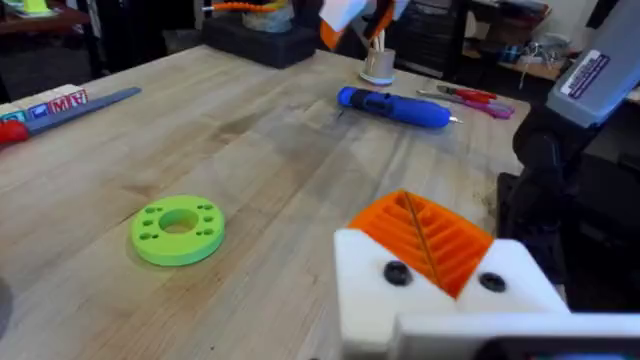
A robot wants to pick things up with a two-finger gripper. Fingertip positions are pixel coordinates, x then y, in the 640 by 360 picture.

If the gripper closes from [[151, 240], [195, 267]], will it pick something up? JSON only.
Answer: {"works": false, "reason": "finger_hits_object"}

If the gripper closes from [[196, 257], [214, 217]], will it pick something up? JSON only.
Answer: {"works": false, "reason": "too_narrow"}

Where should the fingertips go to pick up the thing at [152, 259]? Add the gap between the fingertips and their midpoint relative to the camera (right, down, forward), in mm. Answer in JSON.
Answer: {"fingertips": [[174, 232], [240, 249]], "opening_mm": 72, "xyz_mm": [-112, 58, 371]}

